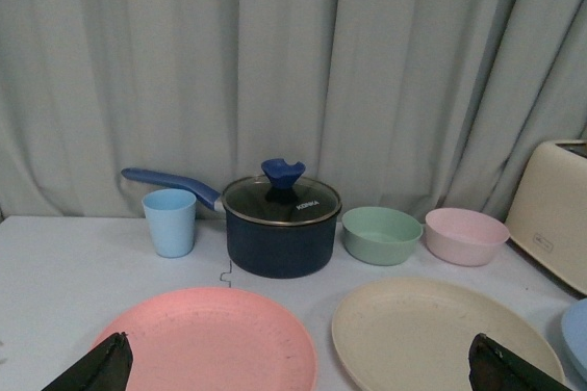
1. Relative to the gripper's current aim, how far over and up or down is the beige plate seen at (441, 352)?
19.6 cm right / 25.2 cm down
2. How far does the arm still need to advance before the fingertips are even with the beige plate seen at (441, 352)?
roughly 25.6 cm
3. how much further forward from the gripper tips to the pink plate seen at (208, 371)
roughly 22.9 cm
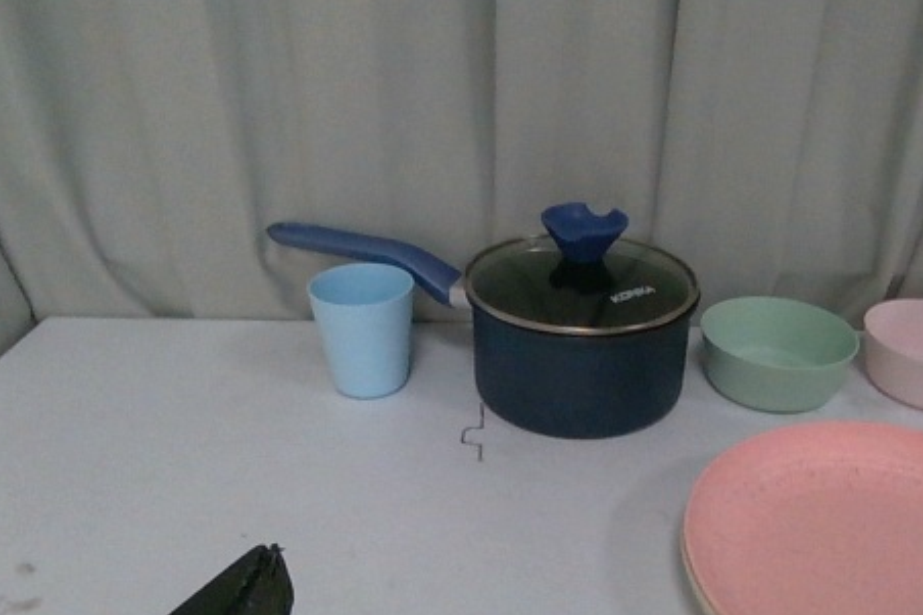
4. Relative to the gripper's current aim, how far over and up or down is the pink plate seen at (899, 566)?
20.0 cm right / 24.9 cm down
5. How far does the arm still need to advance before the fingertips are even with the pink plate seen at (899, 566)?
roughly 26.6 cm
